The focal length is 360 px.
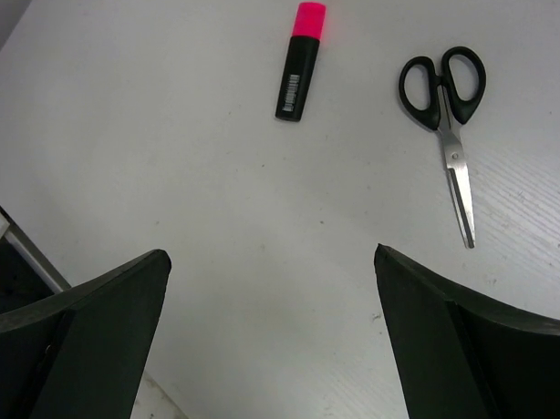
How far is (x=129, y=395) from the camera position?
11.2 centimetres

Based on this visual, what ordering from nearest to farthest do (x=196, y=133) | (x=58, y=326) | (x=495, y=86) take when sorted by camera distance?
(x=58, y=326)
(x=495, y=86)
(x=196, y=133)

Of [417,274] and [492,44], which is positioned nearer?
[417,274]

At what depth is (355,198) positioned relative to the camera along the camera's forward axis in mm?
300

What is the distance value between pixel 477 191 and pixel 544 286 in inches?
3.18

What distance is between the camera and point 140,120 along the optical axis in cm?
37.4

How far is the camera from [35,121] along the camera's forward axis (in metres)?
0.42

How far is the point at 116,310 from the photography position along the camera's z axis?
4.08 inches

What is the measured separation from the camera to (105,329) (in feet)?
0.32

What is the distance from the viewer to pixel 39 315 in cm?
8.1

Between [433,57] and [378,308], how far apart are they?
0.687ft

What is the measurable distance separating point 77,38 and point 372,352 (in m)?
0.46

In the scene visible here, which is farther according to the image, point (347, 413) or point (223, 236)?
point (223, 236)

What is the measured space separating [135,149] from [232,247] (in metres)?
0.15

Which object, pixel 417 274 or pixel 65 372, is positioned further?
pixel 417 274

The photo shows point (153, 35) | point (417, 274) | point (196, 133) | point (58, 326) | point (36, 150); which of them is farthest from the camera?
point (36, 150)

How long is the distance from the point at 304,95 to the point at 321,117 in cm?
2.5

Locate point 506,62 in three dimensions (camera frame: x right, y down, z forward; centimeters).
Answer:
(17.7, -11.5, 27.5)

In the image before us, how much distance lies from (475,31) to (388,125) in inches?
3.96

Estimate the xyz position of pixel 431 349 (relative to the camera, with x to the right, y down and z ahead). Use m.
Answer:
(0.040, 0.036, 0.093)

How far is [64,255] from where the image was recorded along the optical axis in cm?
38.6

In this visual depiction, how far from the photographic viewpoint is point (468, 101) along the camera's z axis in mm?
275

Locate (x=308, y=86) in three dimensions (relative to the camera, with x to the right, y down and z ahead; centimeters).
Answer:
(2.5, -10.8, 31.7)
